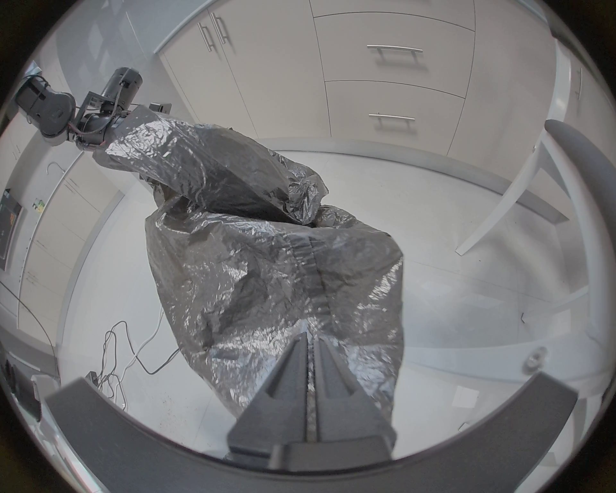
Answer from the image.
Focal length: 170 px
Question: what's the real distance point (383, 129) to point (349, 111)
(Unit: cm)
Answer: 13.6 centimetres

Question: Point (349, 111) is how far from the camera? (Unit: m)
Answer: 0.477 metres

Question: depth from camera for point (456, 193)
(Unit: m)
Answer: 0.496 metres

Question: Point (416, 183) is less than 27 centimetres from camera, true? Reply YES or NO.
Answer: NO

